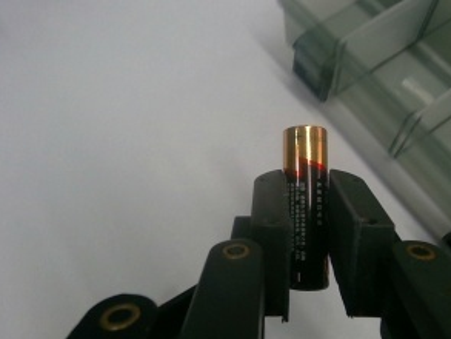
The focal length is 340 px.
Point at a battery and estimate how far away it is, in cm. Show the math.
Pixel: (305, 137)
Edges: (305, 127), (305, 288)
Size in pixels = 288 - 127 = 161 px
Real size: about 4.7 cm
Distance from the camera = focal length * real size / size in pixels = 340 * 4.7 / 161 = 9.9 cm
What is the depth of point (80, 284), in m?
0.17
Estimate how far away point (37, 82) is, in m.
0.21
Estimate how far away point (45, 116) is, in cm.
20.0
